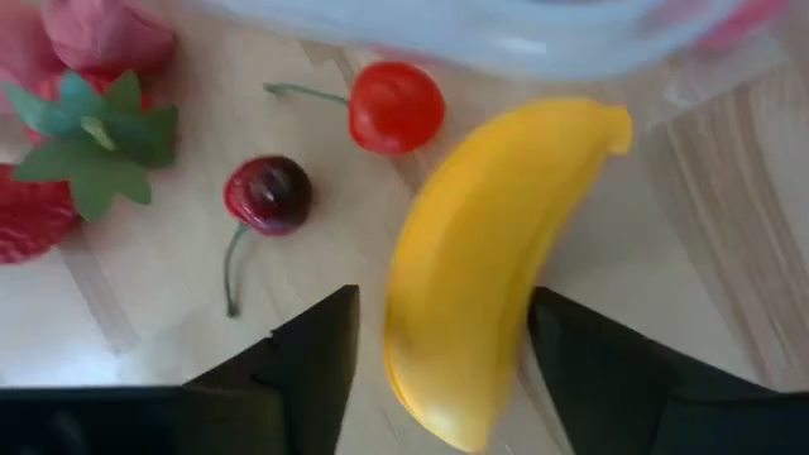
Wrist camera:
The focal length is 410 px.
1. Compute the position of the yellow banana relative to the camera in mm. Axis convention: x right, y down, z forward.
[17, 6, 88]
